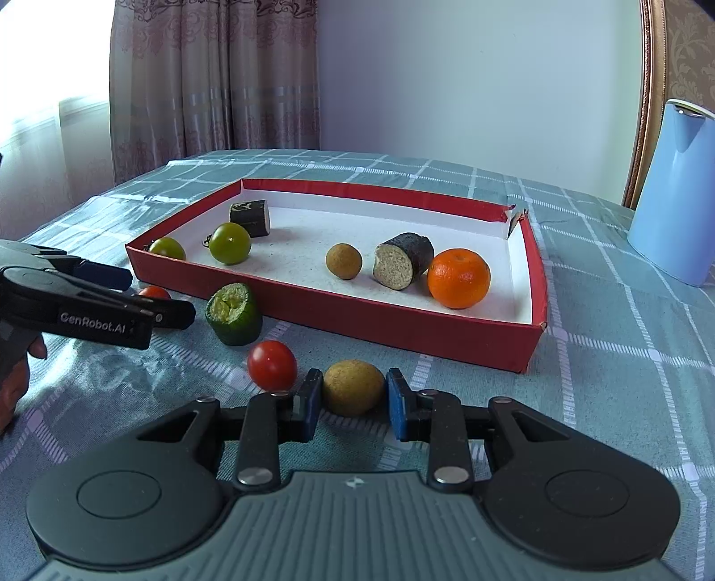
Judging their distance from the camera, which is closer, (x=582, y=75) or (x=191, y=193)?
(x=191, y=193)

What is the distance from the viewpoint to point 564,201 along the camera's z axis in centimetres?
46.4

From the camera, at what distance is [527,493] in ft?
0.155

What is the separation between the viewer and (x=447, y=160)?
1.091 metres

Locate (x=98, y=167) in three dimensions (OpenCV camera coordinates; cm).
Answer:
(-76.0, -39.0, 71.9)

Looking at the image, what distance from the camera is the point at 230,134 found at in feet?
3.407

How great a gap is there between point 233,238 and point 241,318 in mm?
100

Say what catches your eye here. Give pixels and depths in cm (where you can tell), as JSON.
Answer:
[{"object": "brown longan", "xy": [353, 387], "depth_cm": 13.2}, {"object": "red tray", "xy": [402, 326], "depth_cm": 17.8}, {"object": "blue kettle", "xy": [677, 192]}, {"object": "orange", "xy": [458, 278], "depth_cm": 20.8}, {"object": "cut green fruit", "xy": [235, 314], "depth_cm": 18.0}]

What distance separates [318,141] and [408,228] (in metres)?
1.234

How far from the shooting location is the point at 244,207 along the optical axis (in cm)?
29.1

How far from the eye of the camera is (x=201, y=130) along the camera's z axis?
0.886m

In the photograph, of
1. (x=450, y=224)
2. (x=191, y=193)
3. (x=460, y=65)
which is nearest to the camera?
(x=450, y=224)

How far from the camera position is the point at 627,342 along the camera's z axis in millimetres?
189

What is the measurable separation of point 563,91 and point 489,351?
1034 mm

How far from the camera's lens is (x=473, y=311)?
220 millimetres

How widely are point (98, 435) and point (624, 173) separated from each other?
3.996ft

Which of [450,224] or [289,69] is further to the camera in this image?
[289,69]

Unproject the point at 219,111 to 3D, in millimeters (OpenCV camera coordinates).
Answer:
(-454, -629, 929)
